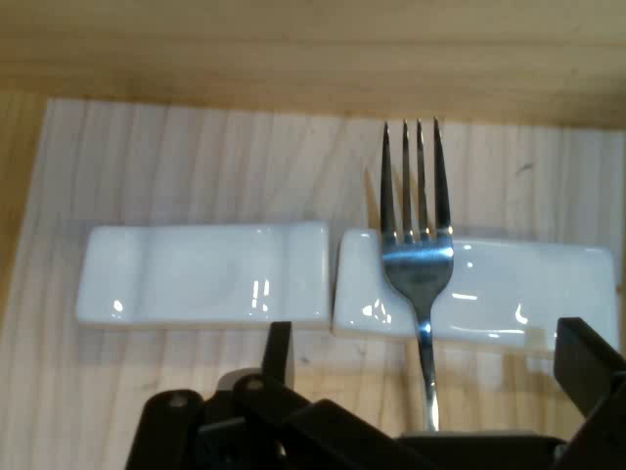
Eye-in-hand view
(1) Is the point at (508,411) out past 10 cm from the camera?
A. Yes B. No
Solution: A. Yes
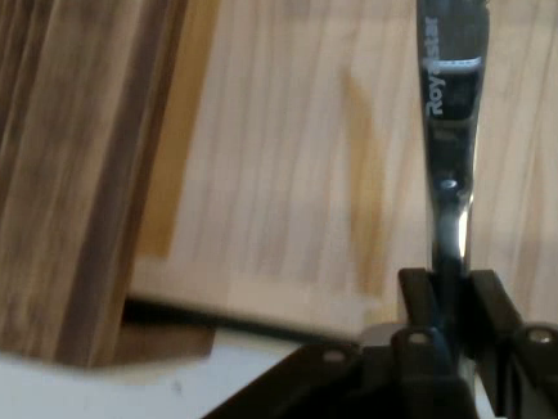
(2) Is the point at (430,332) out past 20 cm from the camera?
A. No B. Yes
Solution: A. No
